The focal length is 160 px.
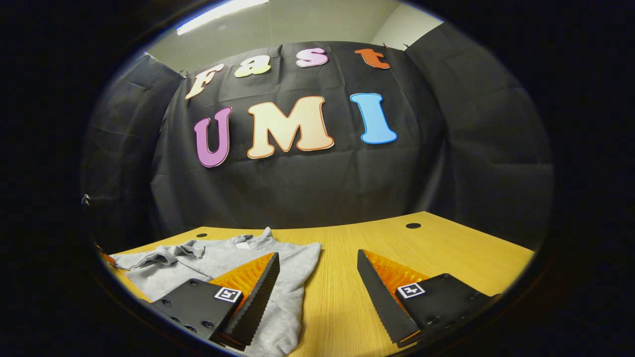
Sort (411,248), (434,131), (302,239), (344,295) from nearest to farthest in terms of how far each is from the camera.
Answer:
(344,295), (411,248), (302,239), (434,131)

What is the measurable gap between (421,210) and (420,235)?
294mm

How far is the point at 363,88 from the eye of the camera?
0.631 meters

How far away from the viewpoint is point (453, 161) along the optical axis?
0.608 meters

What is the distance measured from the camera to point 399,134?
24.55 inches

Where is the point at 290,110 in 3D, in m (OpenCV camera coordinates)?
(-0.125, -0.373, 0.654)

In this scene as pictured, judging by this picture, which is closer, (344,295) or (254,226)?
(344,295)

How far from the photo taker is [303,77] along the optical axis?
648 millimetres

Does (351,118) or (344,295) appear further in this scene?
(351,118)

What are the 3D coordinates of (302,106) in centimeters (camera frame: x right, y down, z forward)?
(-6.9, -39.6, 64.9)

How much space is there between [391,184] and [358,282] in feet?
1.642

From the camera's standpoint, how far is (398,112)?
0.621m

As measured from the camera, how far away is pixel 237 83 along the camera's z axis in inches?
25.97

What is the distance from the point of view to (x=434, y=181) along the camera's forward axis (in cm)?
61.9

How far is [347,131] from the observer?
25.19 inches

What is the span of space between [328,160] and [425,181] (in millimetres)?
471

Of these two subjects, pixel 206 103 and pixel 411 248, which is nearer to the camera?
pixel 411 248

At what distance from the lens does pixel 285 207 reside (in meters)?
0.669

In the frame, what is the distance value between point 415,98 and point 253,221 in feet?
3.582

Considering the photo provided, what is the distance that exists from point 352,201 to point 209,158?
0.744 m

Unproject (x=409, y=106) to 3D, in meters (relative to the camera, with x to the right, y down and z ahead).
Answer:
(0.458, -0.437, 0.616)

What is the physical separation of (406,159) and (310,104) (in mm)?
515

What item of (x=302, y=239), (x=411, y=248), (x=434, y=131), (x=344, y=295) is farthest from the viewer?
(x=434, y=131)
